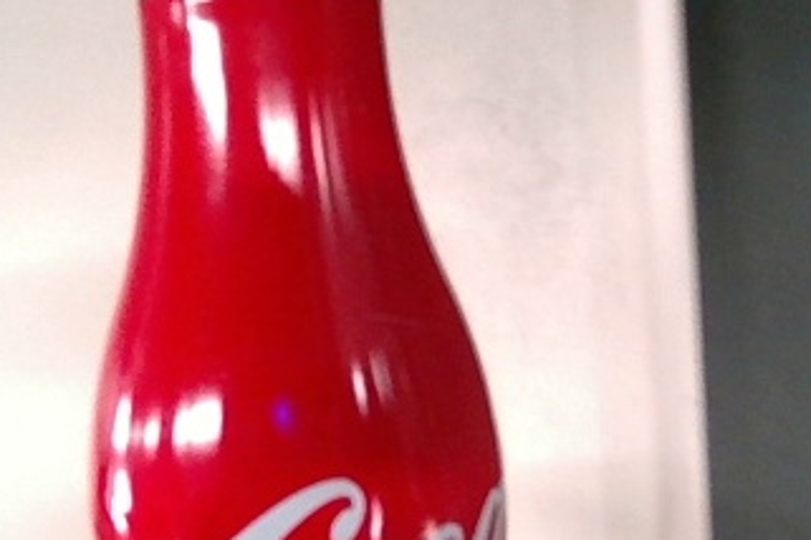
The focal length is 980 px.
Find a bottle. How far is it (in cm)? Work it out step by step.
Pixel: (299, 480)
Endpoints: (109, 341), (465, 331)
Span in the image = √((465 − 109)² + (341 − 331)²) = 356 px
Actual span ≈ 3.8 cm
Depth = focal length × actual span ÷ span in the image = 980 × 3.8 ÷ 356 = 10.5 cm
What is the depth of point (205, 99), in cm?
9.6
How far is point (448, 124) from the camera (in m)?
0.24
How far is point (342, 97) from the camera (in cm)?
9.8
